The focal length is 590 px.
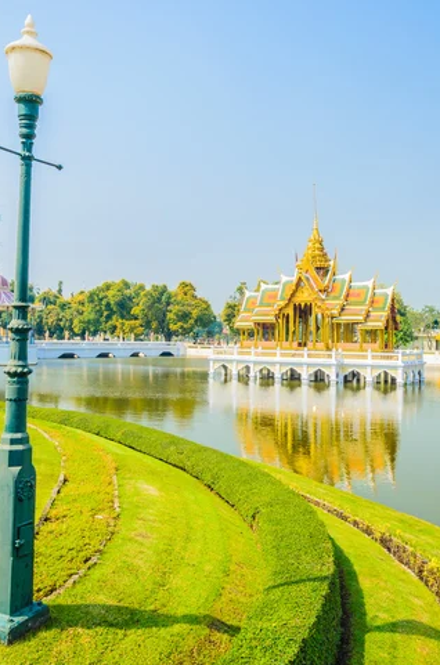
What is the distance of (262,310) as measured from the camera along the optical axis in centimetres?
5122

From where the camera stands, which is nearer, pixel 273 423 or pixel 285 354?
pixel 273 423

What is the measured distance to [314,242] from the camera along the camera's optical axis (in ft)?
181

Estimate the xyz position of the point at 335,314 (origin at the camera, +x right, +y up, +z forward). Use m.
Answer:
(9.20, 1.44, 47.04)

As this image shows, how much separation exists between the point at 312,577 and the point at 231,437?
14396 mm

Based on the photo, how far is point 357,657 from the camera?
18.7 feet

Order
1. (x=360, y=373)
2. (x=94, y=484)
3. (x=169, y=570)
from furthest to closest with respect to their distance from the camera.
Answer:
(x=360, y=373) → (x=94, y=484) → (x=169, y=570)

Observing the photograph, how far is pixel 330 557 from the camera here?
6574 mm

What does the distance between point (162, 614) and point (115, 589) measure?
63 centimetres

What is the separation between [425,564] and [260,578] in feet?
8.77

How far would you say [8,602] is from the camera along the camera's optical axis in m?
4.93

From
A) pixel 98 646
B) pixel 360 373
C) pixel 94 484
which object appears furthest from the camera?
pixel 360 373

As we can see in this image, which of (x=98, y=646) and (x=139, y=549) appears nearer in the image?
(x=98, y=646)

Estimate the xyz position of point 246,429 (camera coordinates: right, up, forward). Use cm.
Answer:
(101, -361, 2223)

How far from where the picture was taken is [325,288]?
49.4 m

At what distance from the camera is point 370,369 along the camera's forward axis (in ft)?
139

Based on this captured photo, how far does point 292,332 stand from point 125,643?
145 ft

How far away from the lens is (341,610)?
20.5 ft

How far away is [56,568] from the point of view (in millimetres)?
6264

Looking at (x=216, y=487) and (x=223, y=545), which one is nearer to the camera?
(x=223, y=545)

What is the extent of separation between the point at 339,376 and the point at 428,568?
35345 mm

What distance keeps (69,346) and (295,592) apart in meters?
63.8

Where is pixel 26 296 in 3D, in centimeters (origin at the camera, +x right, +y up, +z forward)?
(-175, 33, 531)
